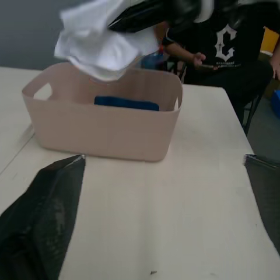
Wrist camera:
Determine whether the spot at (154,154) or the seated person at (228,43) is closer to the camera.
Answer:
The spot at (154,154).
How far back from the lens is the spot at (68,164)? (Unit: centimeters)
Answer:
8.1 cm.
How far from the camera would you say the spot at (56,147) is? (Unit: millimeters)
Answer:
361 mm.
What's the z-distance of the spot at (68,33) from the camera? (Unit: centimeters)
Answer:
24.8 cm.
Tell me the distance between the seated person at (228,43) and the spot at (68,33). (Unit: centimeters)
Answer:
85.3 cm.
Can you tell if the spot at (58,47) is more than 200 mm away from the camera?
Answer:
Yes.
